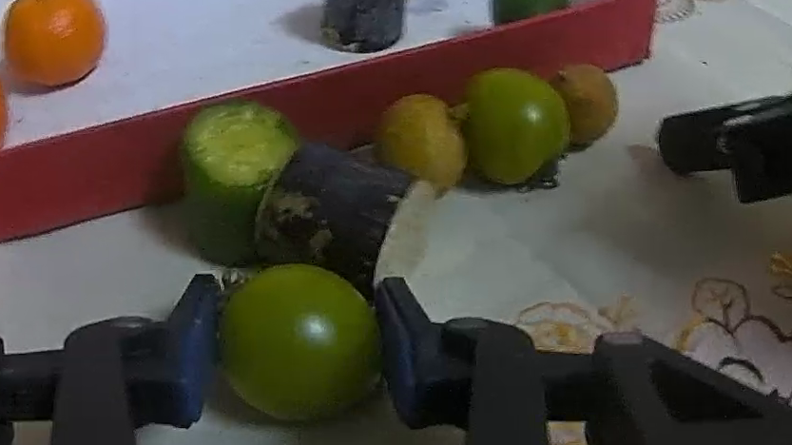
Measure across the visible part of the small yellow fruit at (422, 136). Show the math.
Actual size ≈ 2.7 cm
Edges: (382, 116), (466, 159)
Size in the image = sqrt((466 - 382)^2 + (159 - 116)^2) = 94 px
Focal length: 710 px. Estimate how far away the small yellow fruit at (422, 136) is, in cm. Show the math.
Depth = focal length * actual size / size in the image = 710 * 2.7 / 94 = 20.4 cm
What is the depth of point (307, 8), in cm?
31.9
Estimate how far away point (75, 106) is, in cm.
26.2
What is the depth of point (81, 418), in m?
0.075
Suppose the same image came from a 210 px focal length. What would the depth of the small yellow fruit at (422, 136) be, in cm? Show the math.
Depth = focal length * actual size / size in the image = 210 * 2.7 / 94 = 6.0 cm
